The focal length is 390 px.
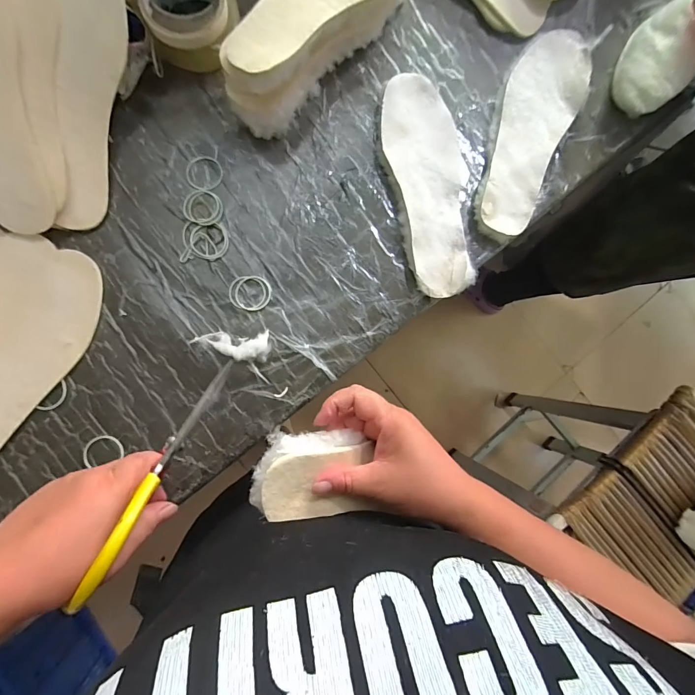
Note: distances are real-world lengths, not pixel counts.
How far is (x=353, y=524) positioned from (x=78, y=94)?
1.642 ft

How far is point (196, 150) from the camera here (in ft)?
1.518

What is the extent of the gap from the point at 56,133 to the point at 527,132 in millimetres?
536

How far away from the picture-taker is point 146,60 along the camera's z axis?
43.4cm

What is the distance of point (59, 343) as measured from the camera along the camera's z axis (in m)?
0.432

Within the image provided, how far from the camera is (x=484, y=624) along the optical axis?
18.2 cm

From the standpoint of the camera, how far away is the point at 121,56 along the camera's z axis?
40.2cm

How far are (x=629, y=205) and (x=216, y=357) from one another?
0.686 metres

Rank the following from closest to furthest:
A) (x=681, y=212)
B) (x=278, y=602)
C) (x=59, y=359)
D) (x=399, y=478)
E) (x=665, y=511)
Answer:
(x=278, y=602)
(x=399, y=478)
(x=59, y=359)
(x=681, y=212)
(x=665, y=511)

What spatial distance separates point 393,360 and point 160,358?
85.3 centimetres

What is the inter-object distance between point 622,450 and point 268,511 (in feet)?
2.480

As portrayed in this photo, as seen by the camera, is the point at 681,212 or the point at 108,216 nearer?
the point at 108,216

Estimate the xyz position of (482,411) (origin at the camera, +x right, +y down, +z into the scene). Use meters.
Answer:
(0.437, 0.208, 1.266)

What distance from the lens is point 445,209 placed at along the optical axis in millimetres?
472

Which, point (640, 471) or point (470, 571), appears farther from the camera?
point (640, 471)

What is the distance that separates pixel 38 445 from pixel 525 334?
1267 millimetres

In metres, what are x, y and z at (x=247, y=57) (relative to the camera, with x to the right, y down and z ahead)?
(-0.098, -0.283, 0.381)

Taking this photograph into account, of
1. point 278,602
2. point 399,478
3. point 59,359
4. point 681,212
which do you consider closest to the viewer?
point 278,602

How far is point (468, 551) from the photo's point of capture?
22.0 centimetres

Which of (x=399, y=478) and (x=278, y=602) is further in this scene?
(x=399, y=478)

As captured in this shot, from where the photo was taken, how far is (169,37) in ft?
1.334

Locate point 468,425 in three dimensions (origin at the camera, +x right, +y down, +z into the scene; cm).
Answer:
(38.8, 24.9, 124.6)

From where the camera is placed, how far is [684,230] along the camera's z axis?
57.9 cm
